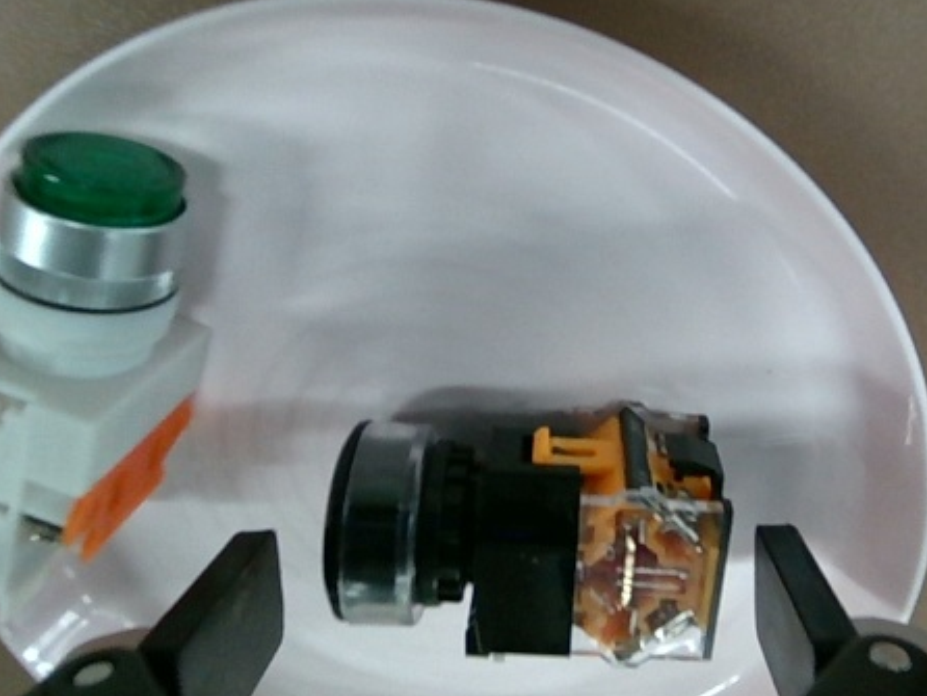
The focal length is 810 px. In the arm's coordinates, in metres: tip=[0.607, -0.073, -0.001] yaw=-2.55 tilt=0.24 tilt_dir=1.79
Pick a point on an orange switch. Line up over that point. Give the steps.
Orange switch: at (535, 534)
Spot straight below the gripper: (517, 541)
Offset right in the image ≈ 0.007 m
Offset up in the image ≈ 0.022 m
Image right, in the arm's axes = (cos(yaw), sin(yaw)) = (cos(-2.55), sin(-2.55)) = (-0.830, -0.558)
Image up, in the arm's axes = (-sin(yaw), cos(yaw)) = (0.558, -0.830)
Move = offset right × image right + offset up × image up = 0.007 × (-0.830, -0.558) + 0.022 × (0.558, -0.830) = (0.006, -0.022) m
Goal = tip + move = (0.607, -0.073) + (0.006, -0.022) = (0.613, -0.095) m
Length of the move = √(0.006² + (-0.022)²) = 0.023 m
Lined up before the move (within 0.02 m)? 0.023 ≥ 0.02, so no
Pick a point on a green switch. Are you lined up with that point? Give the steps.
Green switch: at (75, 310)
Spot straight below the gripper: (517, 541)
Offset right in the image ≈ -0.062 m
Offset up in the image ≈ 0.062 m
Image right, in the arm's axes = (cos(yaw), sin(yaw)) = (cos(-2.55), sin(-2.55)) = (-0.830, -0.558)
Image up, in the arm's axes = (-sin(yaw), cos(yaw)) = (0.558, -0.830)
Move = offset right × image right + offset up × image up = -0.062 × (-0.830, -0.558) + 0.062 × (0.558, -0.830) = (0.086, -0.017) m
Goal = tip + move = (0.607, -0.073) + (0.086, -0.017) = (0.693, -0.090) m
Length of the move = √(0.086² + (-0.017)²) = 0.088 m
Lined up (within 0.02 m)? 0.088 ≥ 0.02, so no
